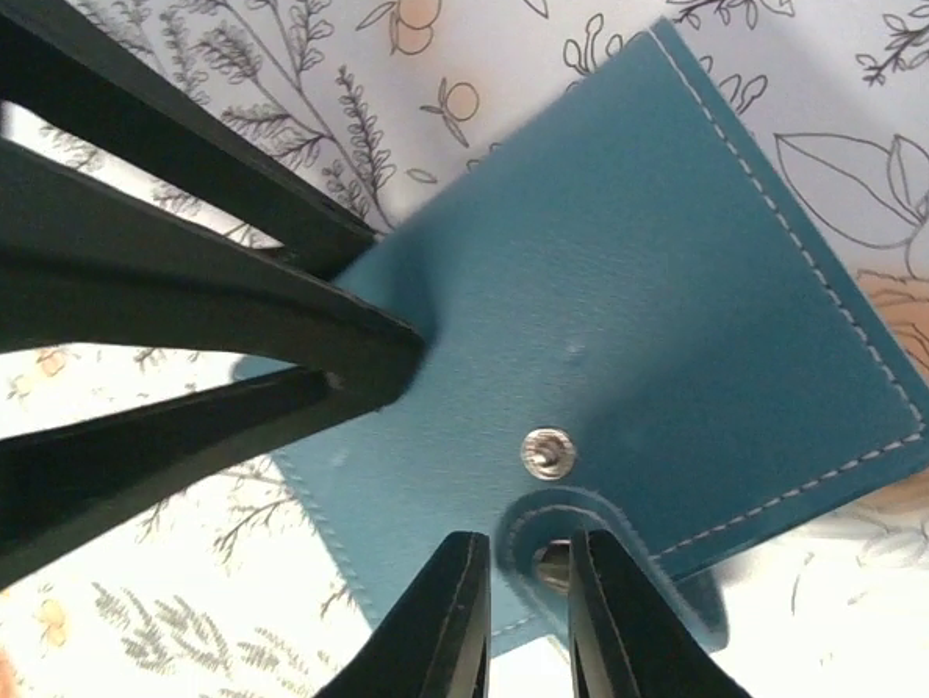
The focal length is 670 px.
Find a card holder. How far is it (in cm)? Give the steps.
Location: (621, 285)
Opposite edges: (427, 205), (714, 563)
Apparent size = sqrt((714 - 427)^2 + (563 - 205)^2) = 459 px
True size ≈ 7.3 cm
Distance = focal length * true size / apparent size = 670 * 7.3 / 459 = 10.7 cm
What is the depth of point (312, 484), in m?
0.125
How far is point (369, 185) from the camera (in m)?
0.134
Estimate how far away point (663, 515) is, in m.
0.100
